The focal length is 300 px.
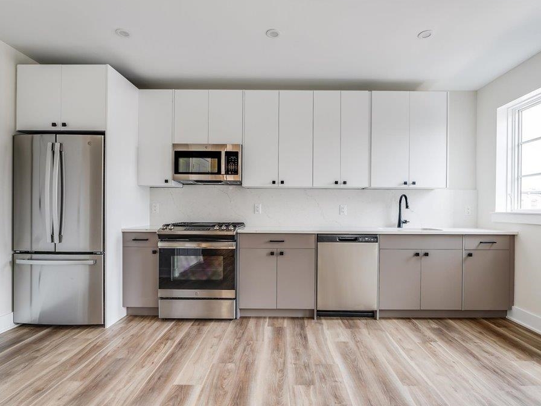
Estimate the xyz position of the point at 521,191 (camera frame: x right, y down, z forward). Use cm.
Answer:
(265, -11, 308)

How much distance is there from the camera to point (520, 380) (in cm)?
185

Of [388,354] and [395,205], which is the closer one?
[388,354]

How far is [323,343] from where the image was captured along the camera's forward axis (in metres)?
2.47

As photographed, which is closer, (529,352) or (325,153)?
(529,352)

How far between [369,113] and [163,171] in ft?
7.70

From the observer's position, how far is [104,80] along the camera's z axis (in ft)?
9.57

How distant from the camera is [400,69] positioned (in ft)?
10.2

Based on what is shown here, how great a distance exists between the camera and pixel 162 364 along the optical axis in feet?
7.11

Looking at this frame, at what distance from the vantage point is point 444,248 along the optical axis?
9.79ft

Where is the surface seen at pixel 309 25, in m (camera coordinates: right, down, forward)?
(0.31, -1.37, 2.40)

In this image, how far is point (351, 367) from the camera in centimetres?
207

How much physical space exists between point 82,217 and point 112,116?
0.97 m

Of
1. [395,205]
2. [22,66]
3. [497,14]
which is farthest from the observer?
[395,205]

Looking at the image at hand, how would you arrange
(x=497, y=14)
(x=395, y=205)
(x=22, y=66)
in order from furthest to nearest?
1. (x=395, y=205)
2. (x=22, y=66)
3. (x=497, y=14)

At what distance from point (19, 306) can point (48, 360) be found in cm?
93

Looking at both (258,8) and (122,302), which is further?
(122,302)

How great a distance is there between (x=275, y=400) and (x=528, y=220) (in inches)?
111

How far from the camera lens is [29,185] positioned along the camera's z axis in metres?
2.84

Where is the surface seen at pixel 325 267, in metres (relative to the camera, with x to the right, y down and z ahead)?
(0.56, 0.65, 3.03)

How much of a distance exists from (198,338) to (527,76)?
392 cm

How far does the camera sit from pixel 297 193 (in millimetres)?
3691

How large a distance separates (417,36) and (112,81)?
274 centimetres
